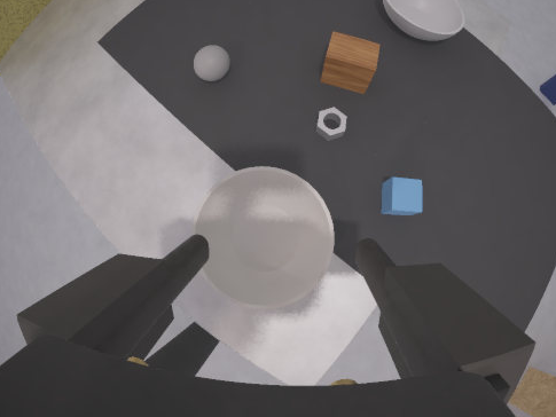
L/R offset from the fingertips to the bowl at (264, 237): left by 21 mm
forward gripper travel left to point (346, 138): 122 mm
lateral correction for point (165, 143): left by 123 mm
pre-approach fingertip alignment for the nut: right by 43 mm; up by 88 mm
gap fingertips the bowl at (422, 7): 359 mm
